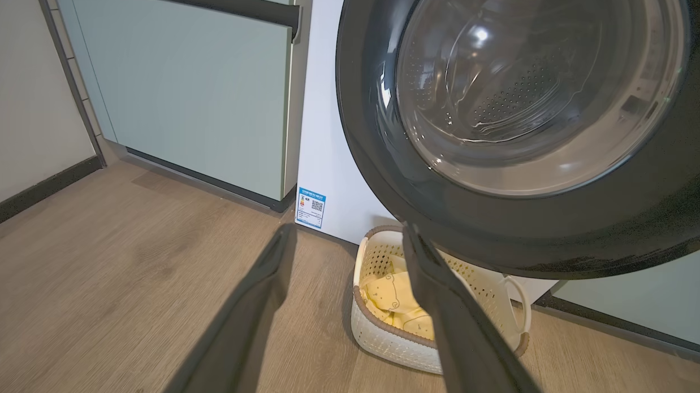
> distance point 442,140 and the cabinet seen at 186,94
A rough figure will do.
Approximately 545 mm.
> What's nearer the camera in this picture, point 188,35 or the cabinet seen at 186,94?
Point 188,35.
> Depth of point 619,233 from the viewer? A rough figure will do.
Approximately 299 mm.
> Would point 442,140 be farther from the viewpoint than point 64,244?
No.
